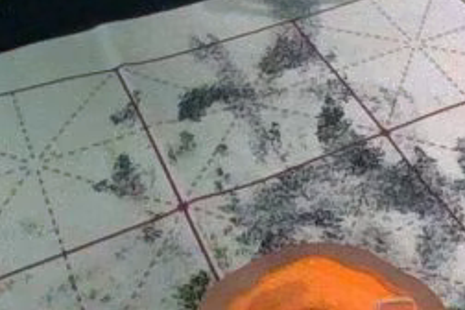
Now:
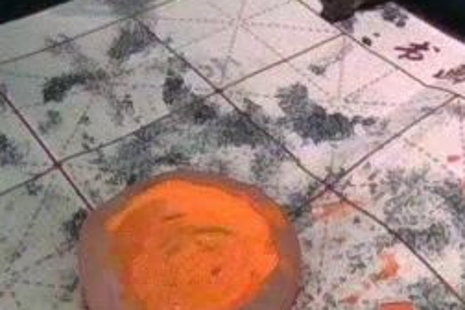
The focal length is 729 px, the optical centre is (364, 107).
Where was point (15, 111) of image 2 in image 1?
[145, 128]
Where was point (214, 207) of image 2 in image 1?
[367, 306]
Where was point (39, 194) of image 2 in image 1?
[157, 243]
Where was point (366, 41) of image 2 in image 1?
out of view
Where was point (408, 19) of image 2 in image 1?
out of view
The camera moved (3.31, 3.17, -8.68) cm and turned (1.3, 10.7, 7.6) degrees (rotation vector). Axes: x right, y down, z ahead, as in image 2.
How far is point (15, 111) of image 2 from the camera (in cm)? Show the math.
Same point in image 1: (145, 128)
Lens distortion: small
Without the rotation = (145, 128) rotated by (-1.3, -10.7, -7.6) degrees = (-8, 187)
Shift in y = 187 - 111 = 76 px
Pixels from centre = 187 - 107 = 80 px
Depth = (focal length * move down - pixels from centre * move ahead) / shift = (729 * 3.17 - 80 * (-8.68)) / 76 = (2310.93 - (-694.4)) / 76 = 3005.33 / 76 = 39.5 cm
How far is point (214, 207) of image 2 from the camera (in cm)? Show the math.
Same point in image 1: (367, 306)
Lens distortion: small
Without the rotation = (367, 306) rotated by (-1.3, -10.7, -7.6) degrees = (258, 334)
Shift in y = 334 - 207 = 127 px
Pixels from centre = 334 - 107 = 227 px
Depth = (focal length * move down - pixels from centre * move ahead) / shift = (729 * 3.17 - 227 * (-8.68)) / 127 = (2310.93 - (-1970.36)) / 127 = 4281.29 / 127 = 33.7 cm
